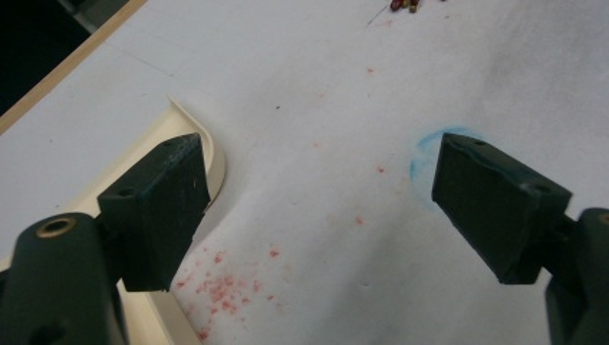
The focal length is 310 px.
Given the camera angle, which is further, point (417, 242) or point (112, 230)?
point (417, 242)

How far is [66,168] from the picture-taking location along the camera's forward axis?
25.0cm

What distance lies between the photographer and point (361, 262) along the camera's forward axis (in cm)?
14.0

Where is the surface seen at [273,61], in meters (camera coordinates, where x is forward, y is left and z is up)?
(0.230, 0.022, 0.082)

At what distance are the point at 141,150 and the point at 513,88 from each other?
236 millimetres

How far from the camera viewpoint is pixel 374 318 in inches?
5.03

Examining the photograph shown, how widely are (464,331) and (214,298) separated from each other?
0.366 feet

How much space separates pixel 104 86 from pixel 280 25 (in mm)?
183

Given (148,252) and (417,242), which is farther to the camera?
(417,242)

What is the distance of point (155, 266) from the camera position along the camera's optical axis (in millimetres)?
76

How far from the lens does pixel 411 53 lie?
7.47 inches

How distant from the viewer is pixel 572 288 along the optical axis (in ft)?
0.20

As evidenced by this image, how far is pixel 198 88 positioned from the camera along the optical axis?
0.24m

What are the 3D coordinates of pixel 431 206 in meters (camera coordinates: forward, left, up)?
(0.142, -0.059, -0.016)

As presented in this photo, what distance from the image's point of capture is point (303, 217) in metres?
0.16

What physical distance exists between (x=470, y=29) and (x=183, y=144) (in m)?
0.18

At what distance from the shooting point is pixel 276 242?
159 mm

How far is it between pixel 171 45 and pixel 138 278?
27.5 centimetres

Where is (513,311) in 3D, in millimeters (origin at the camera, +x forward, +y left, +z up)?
(114, -78, -52)

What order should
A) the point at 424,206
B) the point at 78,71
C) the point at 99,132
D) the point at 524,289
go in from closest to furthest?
the point at 524,289
the point at 424,206
the point at 99,132
the point at 78,71

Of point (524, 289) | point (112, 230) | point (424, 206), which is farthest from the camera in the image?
point (424, 206)

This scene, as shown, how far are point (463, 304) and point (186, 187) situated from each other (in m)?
0.11

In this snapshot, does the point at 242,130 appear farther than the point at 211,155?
Yes
